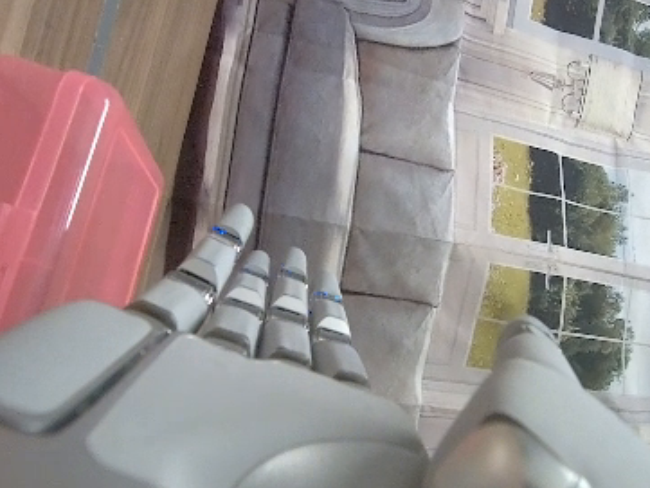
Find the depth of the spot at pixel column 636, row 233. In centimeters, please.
62.8 centimeters.

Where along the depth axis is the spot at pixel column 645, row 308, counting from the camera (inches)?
24.2 inches.

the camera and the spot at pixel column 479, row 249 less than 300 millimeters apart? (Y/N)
N.

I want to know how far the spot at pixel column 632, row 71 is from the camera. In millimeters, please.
673 millimeters.

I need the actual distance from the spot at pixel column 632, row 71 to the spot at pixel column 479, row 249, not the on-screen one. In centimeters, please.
43.5 centimeters.

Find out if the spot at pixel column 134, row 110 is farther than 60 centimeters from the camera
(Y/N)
N.

